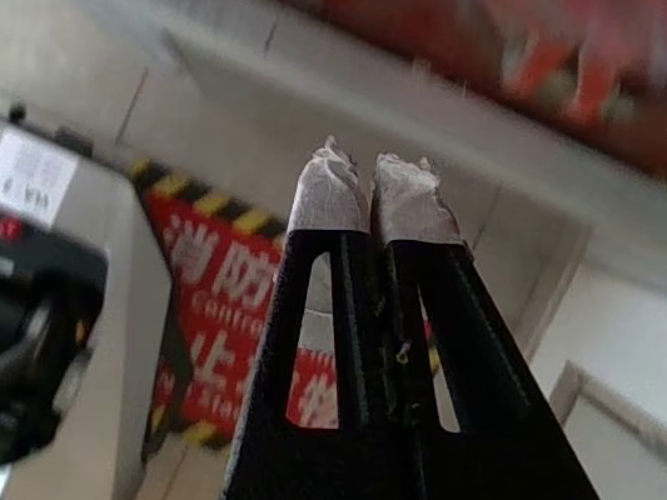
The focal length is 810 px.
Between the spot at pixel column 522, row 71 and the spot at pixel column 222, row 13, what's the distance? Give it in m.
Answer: 0.134 metres.
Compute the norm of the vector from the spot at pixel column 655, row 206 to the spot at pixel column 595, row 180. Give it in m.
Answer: 0.030 metres.
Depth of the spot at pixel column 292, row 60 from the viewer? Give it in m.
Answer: 0.361 metres.
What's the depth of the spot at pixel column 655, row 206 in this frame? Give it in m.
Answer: 0.379 metres.
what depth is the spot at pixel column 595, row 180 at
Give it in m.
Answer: 0.377 metres.
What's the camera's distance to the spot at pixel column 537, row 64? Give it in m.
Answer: 0.352 metres.
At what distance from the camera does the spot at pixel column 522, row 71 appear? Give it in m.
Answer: 0.357 metres.
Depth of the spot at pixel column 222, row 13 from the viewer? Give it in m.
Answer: 0.352 metres.
